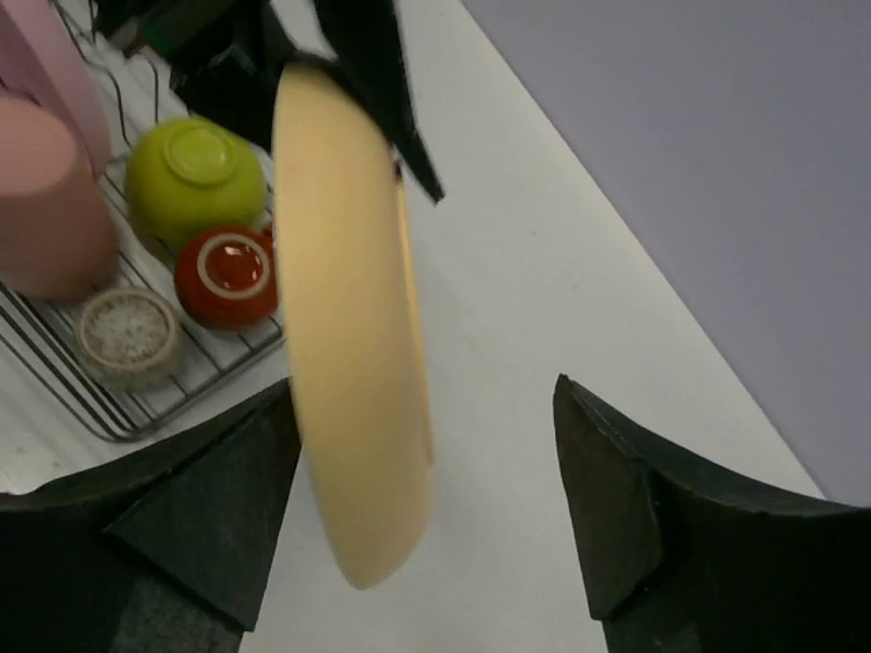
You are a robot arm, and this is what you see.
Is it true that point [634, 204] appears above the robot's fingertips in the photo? Yes.
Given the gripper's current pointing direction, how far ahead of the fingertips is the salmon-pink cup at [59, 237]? 16.2 cm.
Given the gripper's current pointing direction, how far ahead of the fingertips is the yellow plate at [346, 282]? 0.8 cm.
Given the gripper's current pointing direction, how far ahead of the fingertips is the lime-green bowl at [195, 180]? 24.9 cm.
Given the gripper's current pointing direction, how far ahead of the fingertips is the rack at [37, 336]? 16.0 cm.
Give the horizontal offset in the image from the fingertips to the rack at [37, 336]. Left: 29.8 cm.
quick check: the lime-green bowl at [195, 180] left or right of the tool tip Left.
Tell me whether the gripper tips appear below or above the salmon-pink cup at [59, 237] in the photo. Below.
